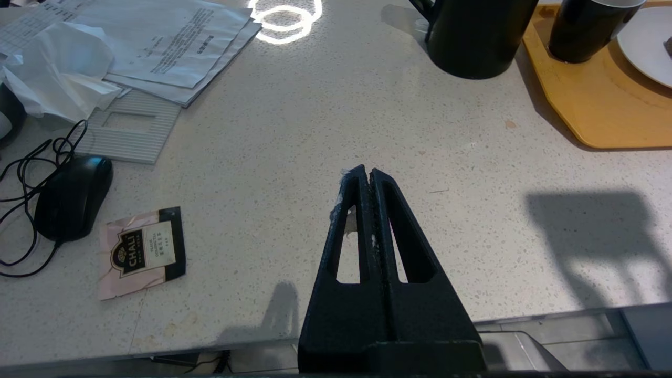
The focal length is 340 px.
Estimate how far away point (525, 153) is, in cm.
43.9
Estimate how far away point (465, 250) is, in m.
0.376
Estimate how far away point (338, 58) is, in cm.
53.3
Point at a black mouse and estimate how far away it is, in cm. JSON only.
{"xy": [73, 193], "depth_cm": 39.3}
